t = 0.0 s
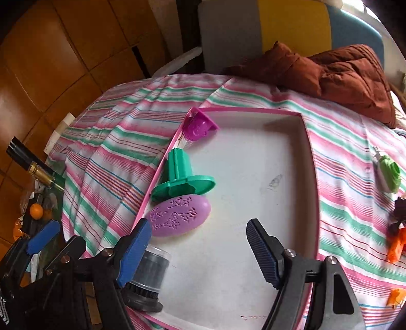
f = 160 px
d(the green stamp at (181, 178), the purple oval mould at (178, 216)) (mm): 41
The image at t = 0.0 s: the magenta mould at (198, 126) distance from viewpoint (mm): 228
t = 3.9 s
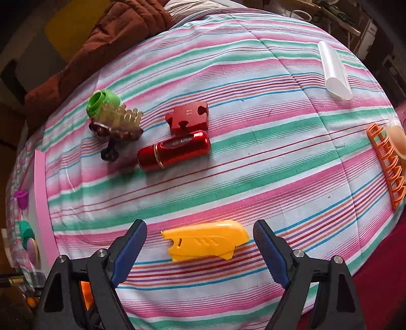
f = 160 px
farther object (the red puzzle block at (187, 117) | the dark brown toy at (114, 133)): red puzzle block
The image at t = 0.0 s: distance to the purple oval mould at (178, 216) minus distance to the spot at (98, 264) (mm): 101
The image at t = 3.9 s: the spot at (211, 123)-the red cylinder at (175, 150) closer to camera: red cylinder at (175, 150)
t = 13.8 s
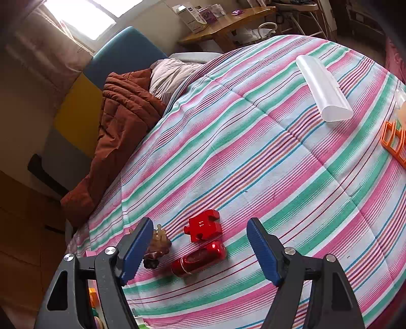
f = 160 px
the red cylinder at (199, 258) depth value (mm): 154
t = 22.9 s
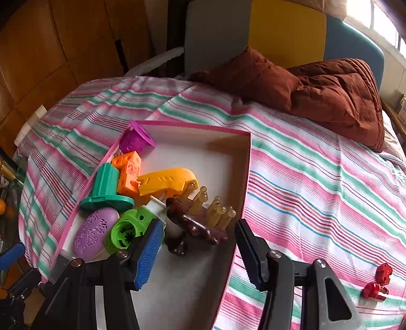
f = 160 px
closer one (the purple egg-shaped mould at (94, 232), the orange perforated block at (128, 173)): purple egg-shaped mould
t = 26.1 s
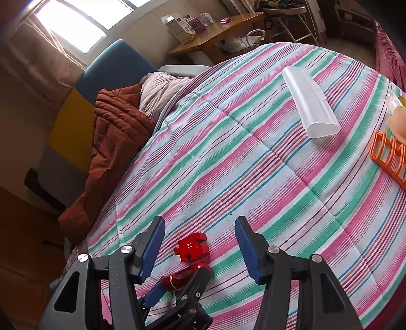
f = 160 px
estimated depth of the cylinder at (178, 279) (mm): 162
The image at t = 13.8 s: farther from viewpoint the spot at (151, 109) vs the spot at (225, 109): spot at (151, 109)
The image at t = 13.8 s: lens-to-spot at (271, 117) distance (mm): 198
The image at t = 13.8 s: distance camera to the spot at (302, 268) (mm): 54
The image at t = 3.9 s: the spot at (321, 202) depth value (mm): 122
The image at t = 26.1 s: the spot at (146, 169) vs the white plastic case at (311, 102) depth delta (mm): 167
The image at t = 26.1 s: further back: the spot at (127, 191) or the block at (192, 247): spot at (127, 191)
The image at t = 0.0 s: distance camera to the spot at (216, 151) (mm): 230
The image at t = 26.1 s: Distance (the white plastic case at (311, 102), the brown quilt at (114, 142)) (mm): 434
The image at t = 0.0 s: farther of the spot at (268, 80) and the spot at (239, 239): spot at (268, 80)
